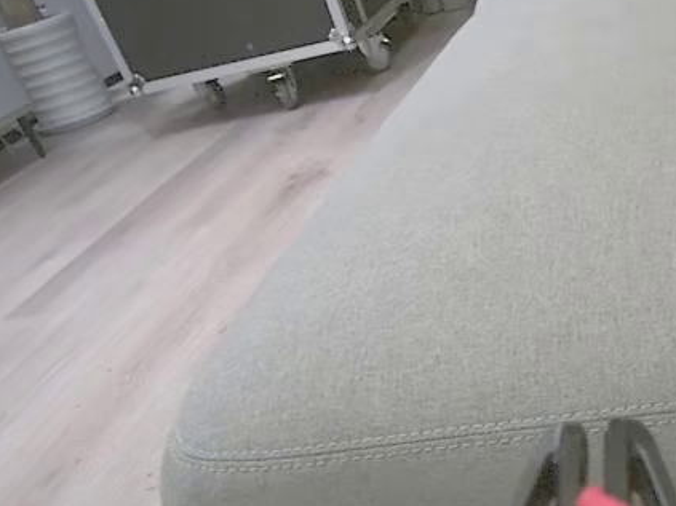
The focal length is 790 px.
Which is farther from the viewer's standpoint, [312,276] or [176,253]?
[176,253]

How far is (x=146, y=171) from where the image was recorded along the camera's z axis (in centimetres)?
248.8

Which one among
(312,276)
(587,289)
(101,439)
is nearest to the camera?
(587,289)

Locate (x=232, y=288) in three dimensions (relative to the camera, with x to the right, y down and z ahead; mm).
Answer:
(-179, 67, 1538)

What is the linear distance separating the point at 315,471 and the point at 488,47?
0.679 m

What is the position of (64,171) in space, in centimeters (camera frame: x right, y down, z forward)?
(-78.3, -22.6, 278.0)

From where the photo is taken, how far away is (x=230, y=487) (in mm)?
438

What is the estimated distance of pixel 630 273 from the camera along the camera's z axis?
40.6 cm

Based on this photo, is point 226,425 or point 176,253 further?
point 176,253

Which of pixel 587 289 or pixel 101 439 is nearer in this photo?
pixel 587 289

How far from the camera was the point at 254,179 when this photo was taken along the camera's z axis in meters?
2.097

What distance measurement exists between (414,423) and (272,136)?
2.065m

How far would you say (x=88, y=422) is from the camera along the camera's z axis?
1274mm

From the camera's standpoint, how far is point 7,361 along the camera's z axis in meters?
1.579

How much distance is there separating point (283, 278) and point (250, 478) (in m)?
0.172

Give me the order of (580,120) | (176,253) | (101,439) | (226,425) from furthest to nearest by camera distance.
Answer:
(176,253), (101,439), (580,120), (226,425)

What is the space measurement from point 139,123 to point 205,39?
587 mm

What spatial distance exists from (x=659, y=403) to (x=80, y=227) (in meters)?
1.986

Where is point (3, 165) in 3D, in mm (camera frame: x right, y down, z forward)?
(-1061, -267, 3120)

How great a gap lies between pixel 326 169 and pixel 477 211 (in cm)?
148.4

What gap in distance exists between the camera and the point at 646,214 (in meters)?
0.451

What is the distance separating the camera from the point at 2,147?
3338mm

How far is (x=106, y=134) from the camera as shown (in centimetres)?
309.2
